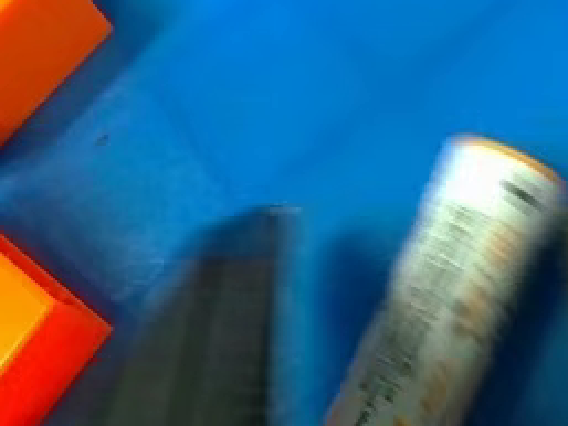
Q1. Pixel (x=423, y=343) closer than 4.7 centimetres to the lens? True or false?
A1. False

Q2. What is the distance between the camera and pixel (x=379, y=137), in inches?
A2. It's 4.5 inches away.

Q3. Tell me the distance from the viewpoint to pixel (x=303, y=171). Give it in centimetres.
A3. 11.6 centimetres from the camera.

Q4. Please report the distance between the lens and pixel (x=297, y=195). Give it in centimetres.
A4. 11.5 centimetres.

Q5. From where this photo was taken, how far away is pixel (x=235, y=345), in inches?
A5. It's 2.9 inches away.

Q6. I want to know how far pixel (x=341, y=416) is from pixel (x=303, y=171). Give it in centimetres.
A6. They're about 3.4 centimetres apart.

